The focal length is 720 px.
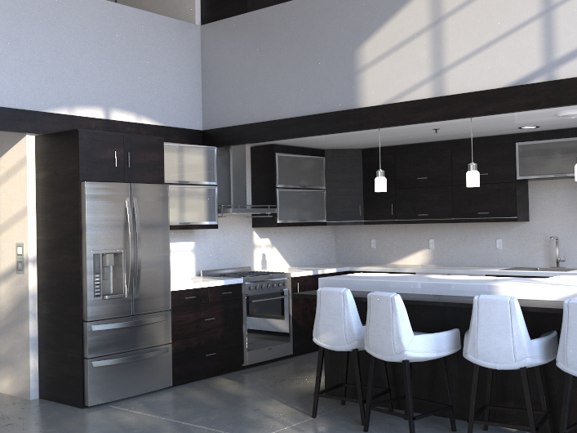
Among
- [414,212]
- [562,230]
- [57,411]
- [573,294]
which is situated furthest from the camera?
[414,212]

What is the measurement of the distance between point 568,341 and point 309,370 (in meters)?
3.24

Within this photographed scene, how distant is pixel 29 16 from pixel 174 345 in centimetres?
304

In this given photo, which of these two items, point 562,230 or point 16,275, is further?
point 562,230

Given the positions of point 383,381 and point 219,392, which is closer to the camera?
point 383,381

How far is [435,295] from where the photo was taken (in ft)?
16.9

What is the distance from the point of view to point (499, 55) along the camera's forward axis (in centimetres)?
549

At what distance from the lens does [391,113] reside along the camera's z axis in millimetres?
6063

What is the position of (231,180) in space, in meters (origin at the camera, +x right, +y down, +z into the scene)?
(-0.59, -0.38, 7.47)

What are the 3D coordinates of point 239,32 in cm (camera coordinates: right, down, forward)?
(-49, -184, 721)

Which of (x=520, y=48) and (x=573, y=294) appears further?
(x=520, y=48)

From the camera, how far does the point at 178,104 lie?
23.9 feet

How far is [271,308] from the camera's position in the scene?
7.33 metres

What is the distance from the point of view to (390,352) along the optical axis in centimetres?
465

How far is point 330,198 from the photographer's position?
340 inches

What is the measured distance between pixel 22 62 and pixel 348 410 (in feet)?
12.6

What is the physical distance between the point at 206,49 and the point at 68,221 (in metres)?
2.64

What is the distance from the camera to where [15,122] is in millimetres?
5901

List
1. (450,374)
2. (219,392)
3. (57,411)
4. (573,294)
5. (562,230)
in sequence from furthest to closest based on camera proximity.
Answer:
1. (562,230)
2. (219,392)
3. (57,411)
4. (450,374)
5. (573,294)

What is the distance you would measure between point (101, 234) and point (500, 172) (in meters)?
4.17

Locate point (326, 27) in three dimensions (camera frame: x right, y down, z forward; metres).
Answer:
(0.34, -1.71, 6.53)

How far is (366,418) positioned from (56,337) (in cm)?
264

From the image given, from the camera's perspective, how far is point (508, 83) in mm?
5438
